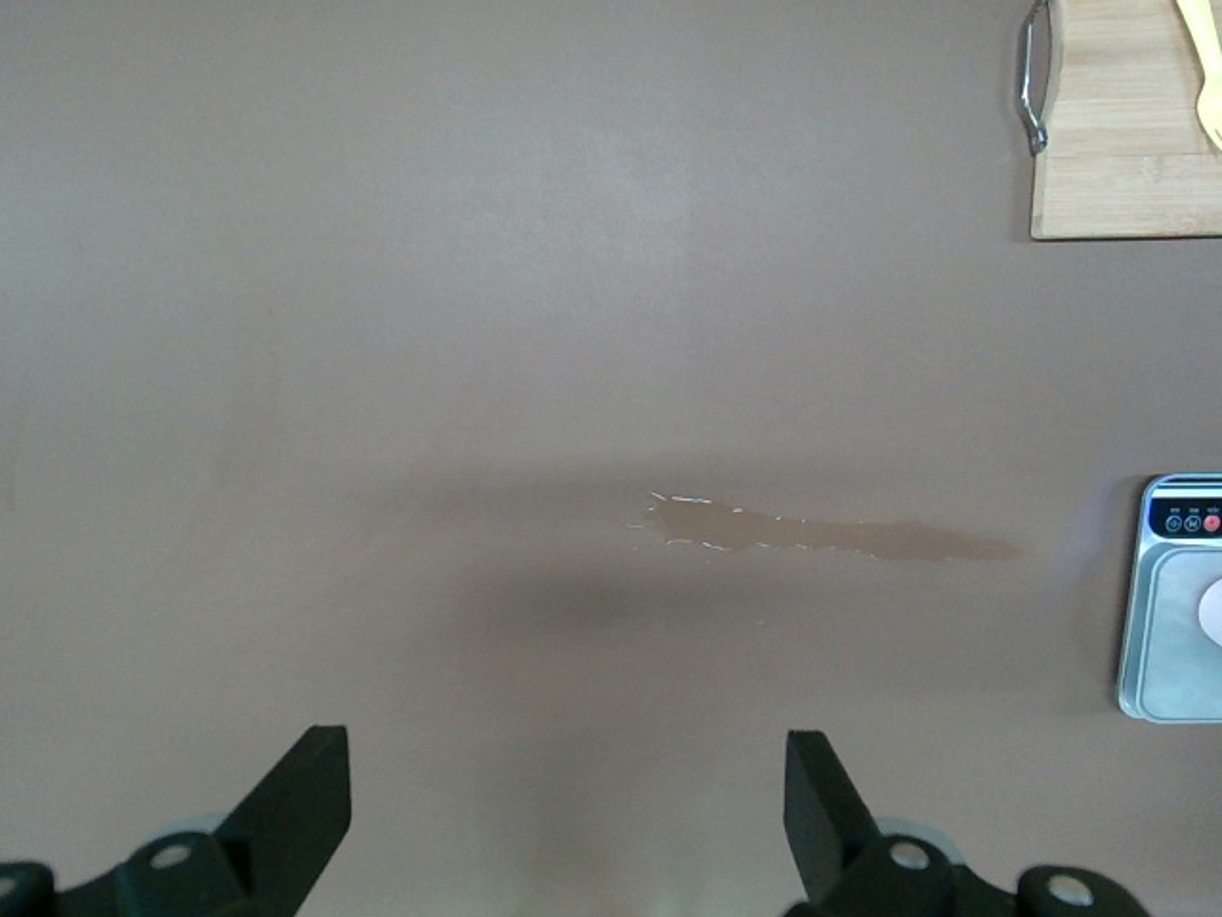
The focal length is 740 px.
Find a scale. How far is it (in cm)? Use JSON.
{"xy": [1165, 640], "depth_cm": 56.9}
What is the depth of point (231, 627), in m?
0.609
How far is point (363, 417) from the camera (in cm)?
57.3
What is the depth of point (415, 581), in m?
0.599
